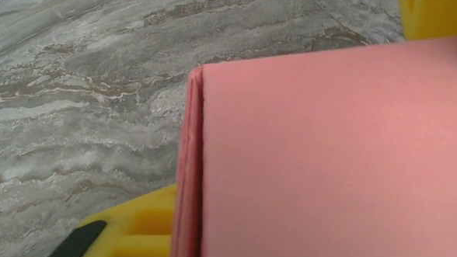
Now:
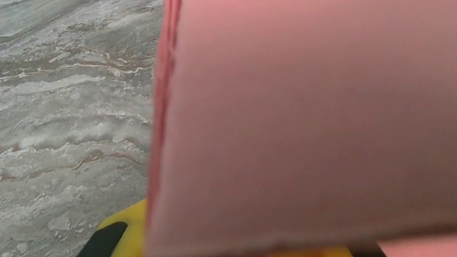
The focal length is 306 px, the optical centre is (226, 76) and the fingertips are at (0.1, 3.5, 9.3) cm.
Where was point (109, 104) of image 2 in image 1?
[96, 131]
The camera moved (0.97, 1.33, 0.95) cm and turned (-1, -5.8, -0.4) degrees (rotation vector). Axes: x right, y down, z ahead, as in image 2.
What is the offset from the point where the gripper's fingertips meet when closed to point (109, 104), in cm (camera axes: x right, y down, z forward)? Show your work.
Same point in image 1: (96, 131)
Lens distortion: small
With the camera's turn undone = (96, 131) rotated by (1, 5.8, 0.4) degrees = (131, 123)
Parallax in x = 131 - 109 = 22 px
Pixels from centre = 131 - 226 = -95 px
Depth = (focal length * move right - pixels from centre * move ahead) / parallax = (306 * 0.97 - (-95) * 0.95) / 22 = (296.82 - (-90.25)) / 22 = 387.07 / 22 = 17.6 cm
Right of the camera = (x - centre x) * depth / focal length = (109 - 226) * 17.6 / 306 = -6.7 cm
Down from the camera = (y - centre y) * depth / focal length = (104 - 76) * 17.6 / 306 = 1.6 cm
From the fingertips = (right, down, depth) - fingertips = (-6.7, 1.6, 17.6) - (0.1, 3.5, 9.3) = (-6.8, -1.9, 8.3) cm
Would the fingertips close on that exact spot? no
